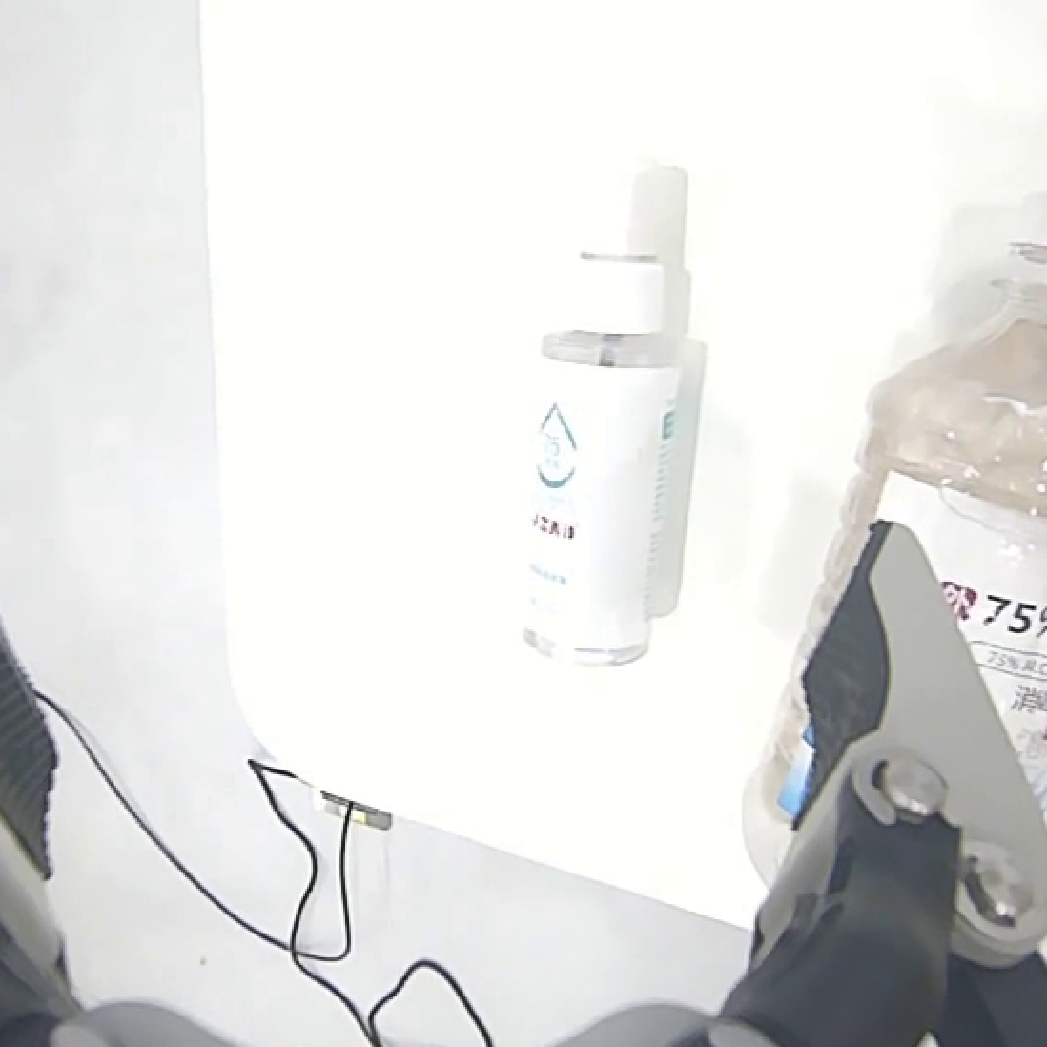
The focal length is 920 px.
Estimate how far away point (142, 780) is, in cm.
135.2
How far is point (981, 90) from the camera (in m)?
0.219
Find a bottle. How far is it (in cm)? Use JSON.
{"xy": [611, 374], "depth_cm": 24.6}
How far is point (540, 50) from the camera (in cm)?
26.7
